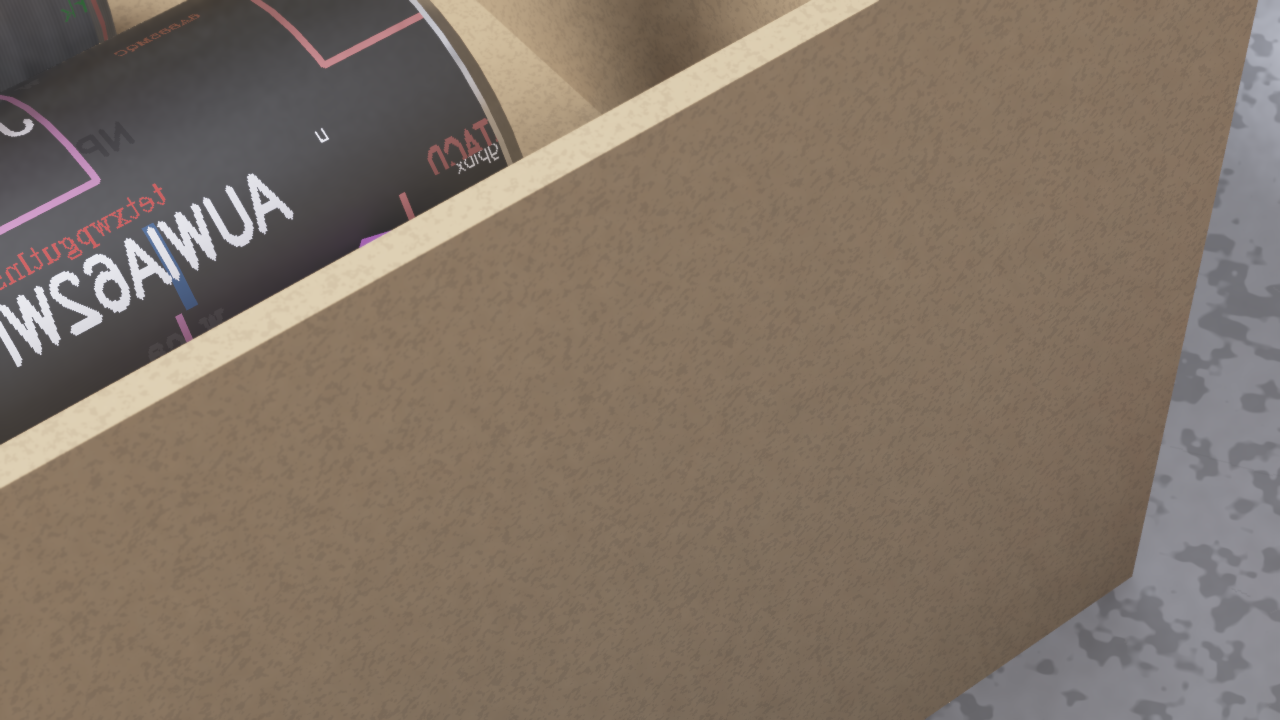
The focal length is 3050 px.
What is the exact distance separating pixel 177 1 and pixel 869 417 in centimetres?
23.1

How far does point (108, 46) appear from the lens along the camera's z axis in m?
0.487

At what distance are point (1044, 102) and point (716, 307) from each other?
0.054 meters

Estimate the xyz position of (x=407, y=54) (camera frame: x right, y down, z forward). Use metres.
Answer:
(-0.037, -0.048, 0.482)

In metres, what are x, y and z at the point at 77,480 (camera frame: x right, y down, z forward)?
(-0.057, 0.012, 0.311)

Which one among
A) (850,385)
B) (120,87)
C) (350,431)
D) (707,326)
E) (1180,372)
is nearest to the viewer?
(350,431)

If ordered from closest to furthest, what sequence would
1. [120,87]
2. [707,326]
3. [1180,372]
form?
[707,326], [120,87], [1180,372]

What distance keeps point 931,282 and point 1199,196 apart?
0.056 meters

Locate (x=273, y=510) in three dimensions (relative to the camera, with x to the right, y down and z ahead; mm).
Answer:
(-40, 17, 336)

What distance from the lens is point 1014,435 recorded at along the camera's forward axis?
1.464 ft

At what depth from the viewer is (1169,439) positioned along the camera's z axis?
0.528m

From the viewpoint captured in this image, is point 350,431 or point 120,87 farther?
point 120,87

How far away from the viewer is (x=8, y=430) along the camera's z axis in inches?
17.69

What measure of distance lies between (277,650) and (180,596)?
0.022 m

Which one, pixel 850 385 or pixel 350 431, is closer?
pixel 350 431

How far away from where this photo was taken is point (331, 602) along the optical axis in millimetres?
356

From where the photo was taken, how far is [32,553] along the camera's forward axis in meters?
0.313

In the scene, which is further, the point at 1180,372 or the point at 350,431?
the point at 1180,372

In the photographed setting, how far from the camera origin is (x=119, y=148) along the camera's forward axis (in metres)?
0.465

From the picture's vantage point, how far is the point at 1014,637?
493mm

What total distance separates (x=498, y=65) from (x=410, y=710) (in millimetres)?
224

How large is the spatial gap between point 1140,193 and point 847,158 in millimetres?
71

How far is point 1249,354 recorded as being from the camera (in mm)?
541
